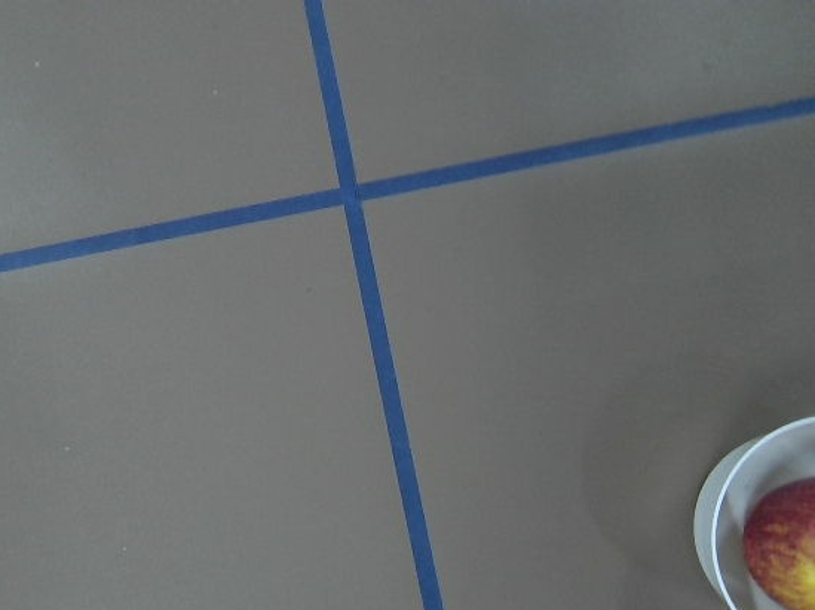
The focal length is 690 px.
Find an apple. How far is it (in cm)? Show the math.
Location: (780, 527)
Edge pixels: (779, 487), (779, 603)
Size in pixels = 603 - 487 = 116 px
True size ≈ 5.7 cm
Distance from the camera = focal length * true size / size in pixels = 690 * 5.7 / 116 = 33.9 cm
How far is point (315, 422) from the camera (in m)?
0.37
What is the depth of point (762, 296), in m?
0.37
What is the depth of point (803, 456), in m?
0.35
